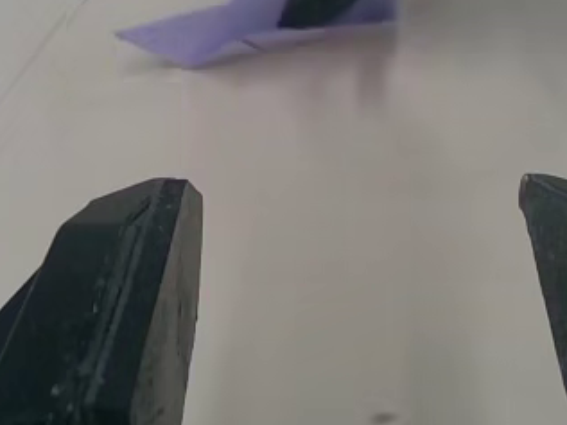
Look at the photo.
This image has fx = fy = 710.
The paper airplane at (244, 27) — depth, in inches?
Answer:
14.3
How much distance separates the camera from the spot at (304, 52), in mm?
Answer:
352
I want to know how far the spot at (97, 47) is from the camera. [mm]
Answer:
401
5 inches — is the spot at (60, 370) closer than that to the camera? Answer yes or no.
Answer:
Yes.
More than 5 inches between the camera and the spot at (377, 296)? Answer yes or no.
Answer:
Yes.
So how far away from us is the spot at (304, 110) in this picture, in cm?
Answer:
32.5
